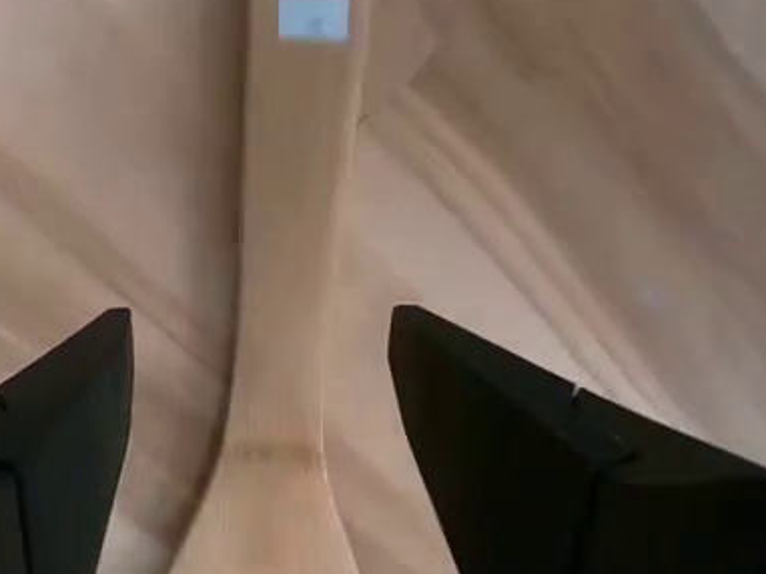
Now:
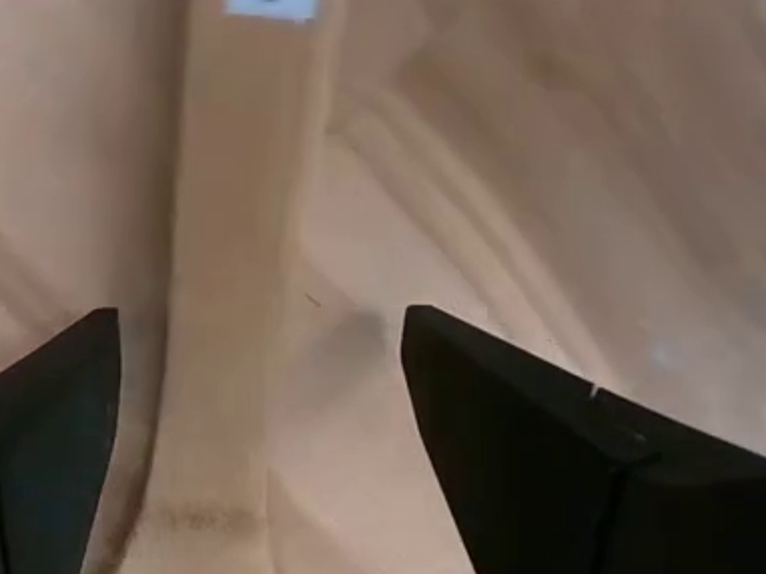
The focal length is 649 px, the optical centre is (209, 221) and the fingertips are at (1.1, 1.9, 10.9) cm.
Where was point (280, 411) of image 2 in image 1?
[332, 364]
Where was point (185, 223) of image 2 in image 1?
[252, 208]
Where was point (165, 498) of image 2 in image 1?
[240, 438]
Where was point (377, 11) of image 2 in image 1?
[395, 29]
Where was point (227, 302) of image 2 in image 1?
[289, 269]
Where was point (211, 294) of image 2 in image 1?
[271, 268]
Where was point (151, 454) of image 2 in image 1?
[227, 403]
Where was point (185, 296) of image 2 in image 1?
[251, 272]
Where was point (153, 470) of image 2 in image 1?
[229, 417]
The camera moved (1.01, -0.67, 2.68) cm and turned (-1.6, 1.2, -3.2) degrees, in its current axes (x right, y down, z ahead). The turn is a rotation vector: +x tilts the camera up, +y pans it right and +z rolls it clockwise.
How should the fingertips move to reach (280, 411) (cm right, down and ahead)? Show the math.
Match in image 1: (332, 364)
Lens distortion: small
Corrected for the turn = (332, 364) rotated by (1.6, -1.2, 3.2) degrees = (310, 351)
Disparity in y = 351 - 411 = -60 px
Pixels from centre = 351 - 221 = 130 px
Depth = (focal length * move down - pixels from centre * move ahead) / disparity = (649 * (-0.67) - 130 * 2.68) / (-60) = (-434.83 - 348.4) / (-60) = -783.23 / (-60) = 13.1 cm
Right of the camera = (x - centre x) * depth / focal length = (280 - 209) * 13.1 / 649 = 1.4 cm
Down from the camera = (y - centre y) * depth / focal length = (411 - 221) * 13.1 / 649 = 3.8 cm
Offset = (right, down, depth) - fingertips = (1.4, 3.8, 13.1) - (1.1, 1.9, 10.9) = (0.3, 1.9, 2.2) cm
Would closing now pinch that exact spot? no
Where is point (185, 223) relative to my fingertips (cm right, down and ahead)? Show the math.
Match in image 1: (252, 208)
Lens distortion: small
Corrected for the turn = (252, 208) rotated by (1.6, -1.2, 3.2) degrees = (240, 192)
Disparity in x = 240 - 185 = 55 px
Pixels from centre = 240 - 209 = 31 px
Depth = (focal length * move right - pixels from centre * move ahead) / disparity = (649 * 1.01 - 31 * 2.68) / 55 = (655.49 - 83.08) / 55 = 572.41 / 55 = 10.4 cm
Right of the camera = (x - centre x) * depth / focal length = (185 - 209) * 10.4 / 649 = -0.4 cm
Down from the camera = (y - centre y) * depth / focal length = (223 - 221) * 10.4 / 649 = 0.0 cm
Offset = (right, down, depth) - fingertips = (-0.4, 0.0, 10.4) - (1.1, 1.9, 10.9) = (-1.5, -1.9, -0.5) cm
Would closing now pinch that exact spot? no
